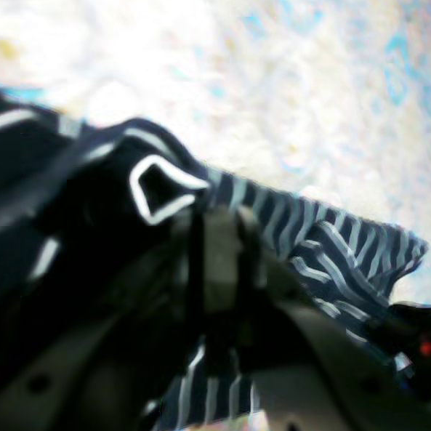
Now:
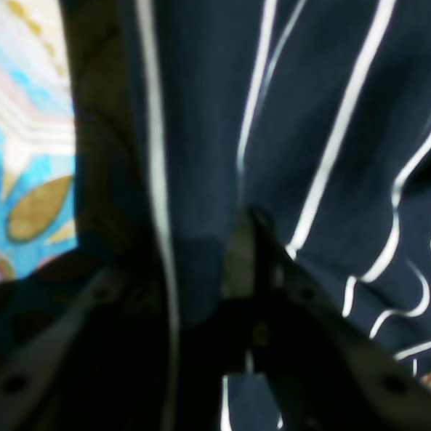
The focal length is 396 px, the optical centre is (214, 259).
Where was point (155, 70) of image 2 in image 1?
out of view
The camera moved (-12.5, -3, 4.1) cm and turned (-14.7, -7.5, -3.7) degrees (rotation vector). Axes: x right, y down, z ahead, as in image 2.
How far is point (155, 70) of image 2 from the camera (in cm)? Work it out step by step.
In image 1: out of view, so can't triangulate
Depth: about 8.7 cm
